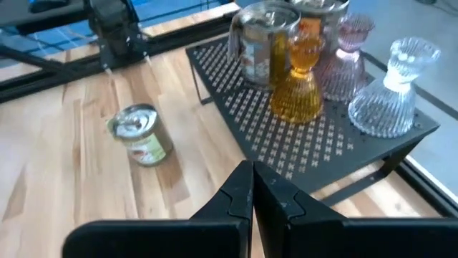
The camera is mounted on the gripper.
**Question:** Give me the longest visible dimension of the silvery can at pixel 136,126.
**Answer:** Approximately 4.2 inches

**Question:** To pick up the silvery can at pixel 136,126, how wide is it across?
**Answer:** Approximately 2.7 inches

